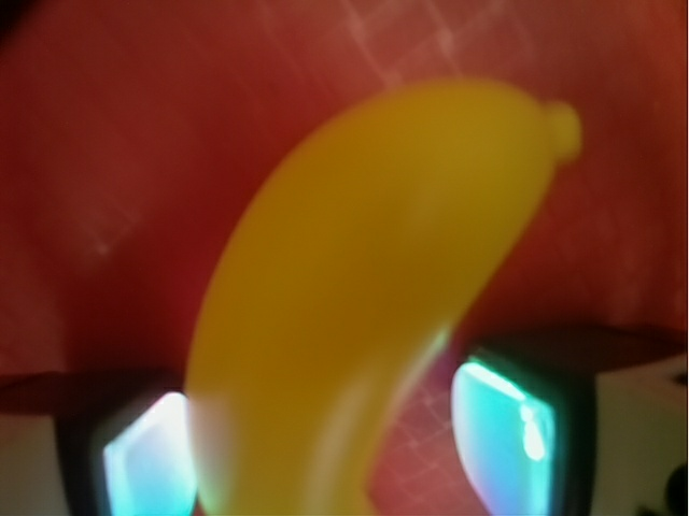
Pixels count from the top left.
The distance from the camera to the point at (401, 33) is 5 centimetres.
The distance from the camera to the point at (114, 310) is 6 centimetres.
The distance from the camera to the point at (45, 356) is 7 centimetres.
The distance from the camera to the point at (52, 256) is 6 centimetres.
